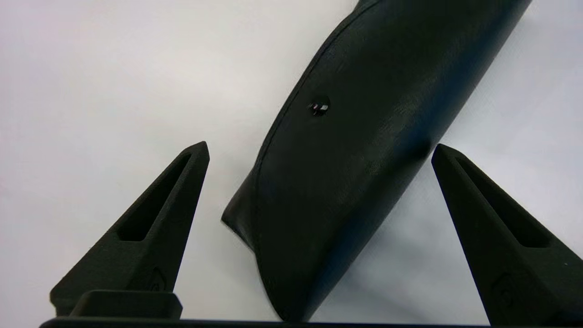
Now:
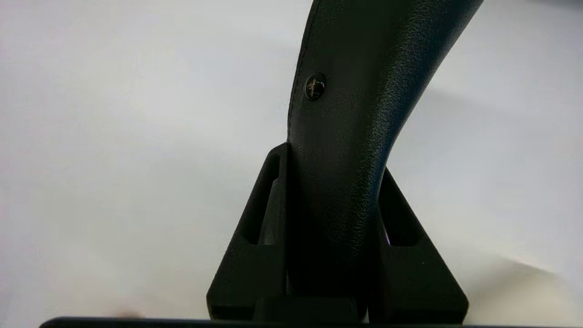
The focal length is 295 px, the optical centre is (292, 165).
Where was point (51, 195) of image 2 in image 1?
[43, 192]
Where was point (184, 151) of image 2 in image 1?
[211, 136]
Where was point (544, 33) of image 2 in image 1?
out of view
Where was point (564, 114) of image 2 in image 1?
out of view
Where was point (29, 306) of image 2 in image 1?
out of view
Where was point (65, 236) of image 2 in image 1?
[60, 246]
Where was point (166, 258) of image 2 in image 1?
[188, 286]
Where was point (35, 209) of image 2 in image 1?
[24, 209]
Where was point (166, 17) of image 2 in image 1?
out of view
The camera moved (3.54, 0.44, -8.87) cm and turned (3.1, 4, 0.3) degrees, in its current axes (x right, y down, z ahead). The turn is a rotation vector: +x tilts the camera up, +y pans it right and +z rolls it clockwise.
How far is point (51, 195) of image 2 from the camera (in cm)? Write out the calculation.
In image 1: (43, 192)
Lens distortion: small
Corrected for the turn = (43, 192) rotated by (-3.1, -4, -0.3) degrees = (4, 212)
Disparity in x = 4 − 51 = -47 px
Pixels from centre = 4 − 292 = -288 px
Depth = (focal length × move right − pixels from centre × move ahead) / disparity = (295 × 3.54 − (-288) × (-8.87)) / (-47) = (1044.3 − 2554.56) / (-47) = -1510.26 / (-47) = 32.1 cm
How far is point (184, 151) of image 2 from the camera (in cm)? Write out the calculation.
In image 1: (211, 136)
Lens distortion: small
Corrected for the turn = (211, 136) rotated by (-3.1, -4, -0.3) degrees = (189, 152)
Disparity in x = 189 − 184 = 5 px, too small to triangulate
Estimated depth ≈ 29.8 cm
